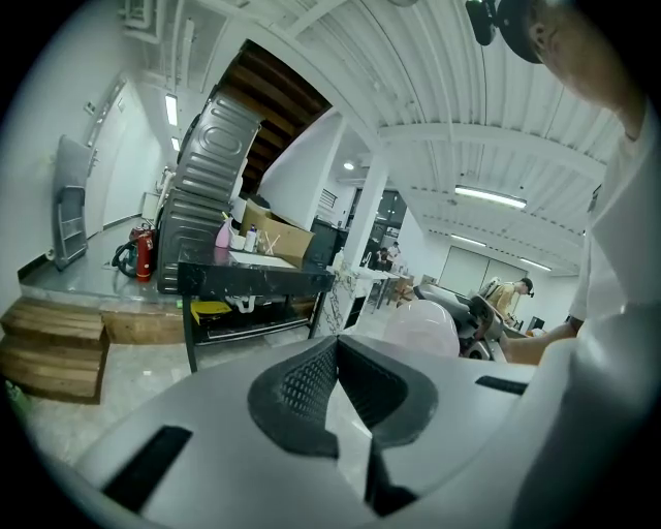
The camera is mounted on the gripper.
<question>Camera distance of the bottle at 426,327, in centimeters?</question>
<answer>It's about 13.4 cm away.</answer>
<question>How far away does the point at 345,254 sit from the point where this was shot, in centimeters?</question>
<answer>Its depth is about 242.4 cm.</answer>
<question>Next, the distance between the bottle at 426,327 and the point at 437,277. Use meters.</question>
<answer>Close to 6.806 m.</answer>
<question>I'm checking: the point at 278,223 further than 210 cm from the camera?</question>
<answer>Nope</answer>
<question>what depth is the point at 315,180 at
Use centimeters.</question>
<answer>Its depth is about 172.9 cm.</answer>
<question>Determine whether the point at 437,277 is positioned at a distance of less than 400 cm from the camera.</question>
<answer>Nope</answer>
